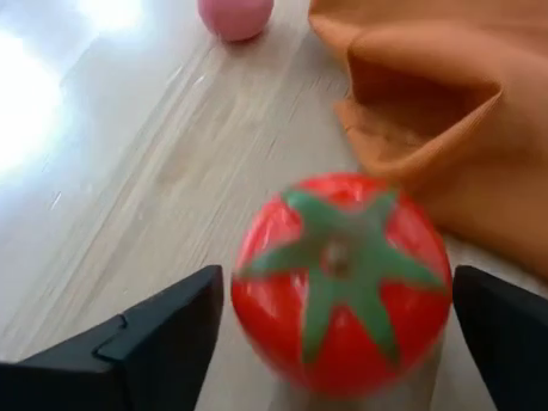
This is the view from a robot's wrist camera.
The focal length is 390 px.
### To pan the camera from the pink ball toward the green calyx, which way should it turn, left or right?
Options: left | right
right

### If you crop this photo from the top edge downward, is the green calyx the last of the two to be cut away, compared with the pink ball?
Options: yes | no
yes

### Which way should the gripper move sideways to bump into the pink ball, right or left, from the camera's view?
Options: left | right
left

